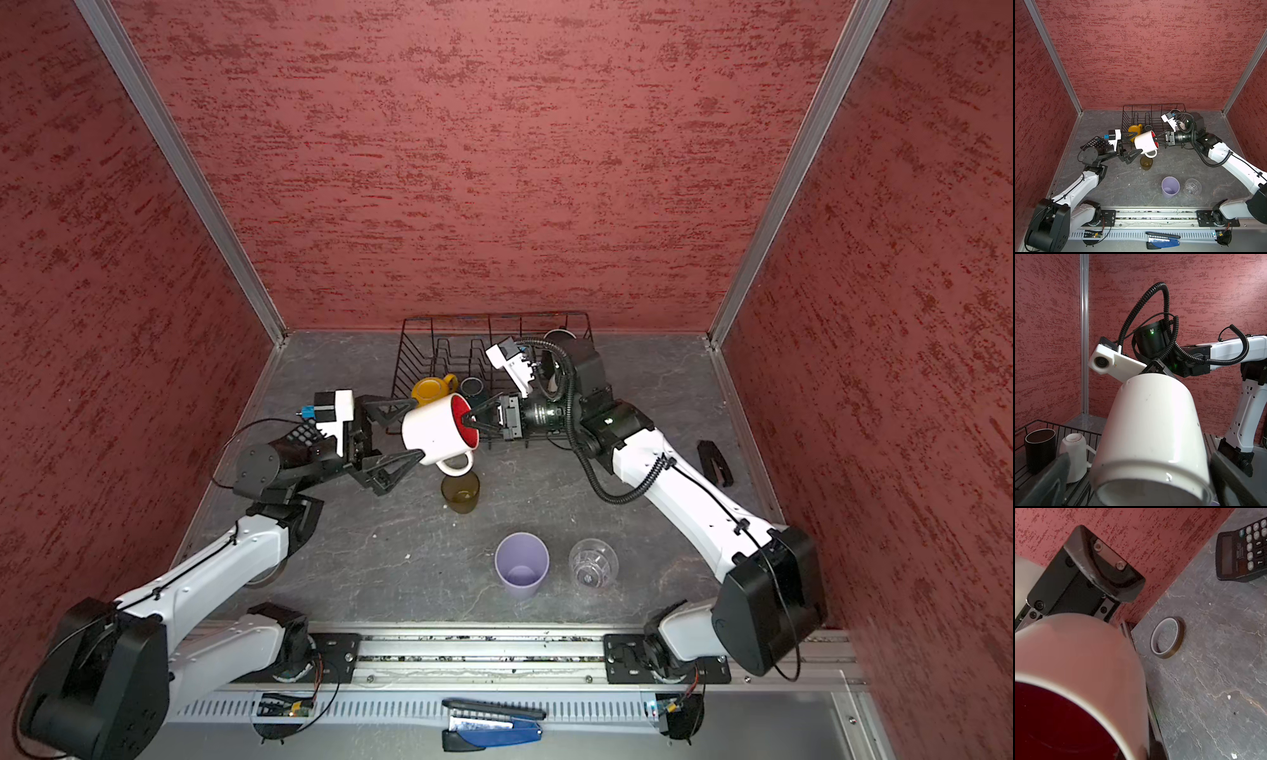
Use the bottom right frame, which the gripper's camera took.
<question>For this image, determine the depth of the calculator @ (1260, 544). A rough figure will do.</question>
<answer>48 cm</answer>
<question>which one closer to camera, the surface at (1138, 540) or the surface at (1047, 670)?</question>
<answer>The surface at (1047, 670)</answer>
<question>depth of the surface at (1261, 690)
A rough figure will do.</question>
<answer>40 cm</answer>
